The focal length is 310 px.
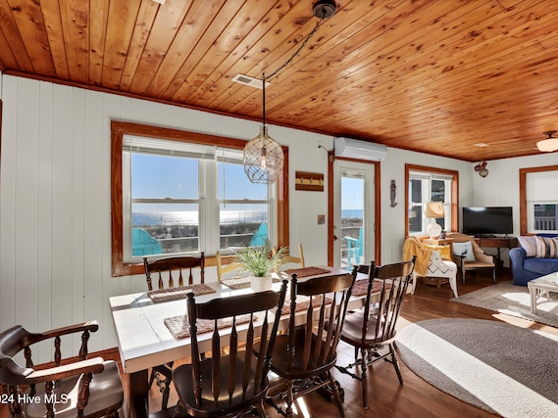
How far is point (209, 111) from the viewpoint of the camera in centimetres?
344

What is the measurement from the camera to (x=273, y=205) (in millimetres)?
3956

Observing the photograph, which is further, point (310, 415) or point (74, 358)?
point (74, 358)

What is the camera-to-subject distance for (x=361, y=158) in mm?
4692

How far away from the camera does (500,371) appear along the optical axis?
2442 millimetres

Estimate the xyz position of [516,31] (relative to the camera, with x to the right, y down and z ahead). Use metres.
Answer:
(1.44, -1.08, 1.83)

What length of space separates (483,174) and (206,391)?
22.3 feet

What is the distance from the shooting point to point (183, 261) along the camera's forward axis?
8.90 feet

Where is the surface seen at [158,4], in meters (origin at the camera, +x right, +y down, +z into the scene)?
(-0.63, -1.08, 1.68)

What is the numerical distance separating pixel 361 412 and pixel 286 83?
101 inches

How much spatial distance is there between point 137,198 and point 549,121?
190 inches

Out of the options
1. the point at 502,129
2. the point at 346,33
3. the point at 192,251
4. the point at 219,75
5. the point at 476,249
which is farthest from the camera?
the point at 476,249

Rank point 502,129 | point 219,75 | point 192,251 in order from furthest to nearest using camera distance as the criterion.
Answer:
point 502,129 > point 192,251 > point 219,75

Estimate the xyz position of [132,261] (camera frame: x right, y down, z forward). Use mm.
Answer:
(-1402, 510, 3078)

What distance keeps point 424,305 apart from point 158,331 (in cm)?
364

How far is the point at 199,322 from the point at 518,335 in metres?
3.26

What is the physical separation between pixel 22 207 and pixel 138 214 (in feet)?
2.88

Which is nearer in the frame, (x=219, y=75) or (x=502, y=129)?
(x=219, y=75)

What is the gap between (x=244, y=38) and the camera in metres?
2.00

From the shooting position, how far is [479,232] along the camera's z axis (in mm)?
6183

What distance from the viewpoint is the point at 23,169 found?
256cm

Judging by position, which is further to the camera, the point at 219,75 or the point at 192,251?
the point at 192,251

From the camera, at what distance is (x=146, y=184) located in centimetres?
319
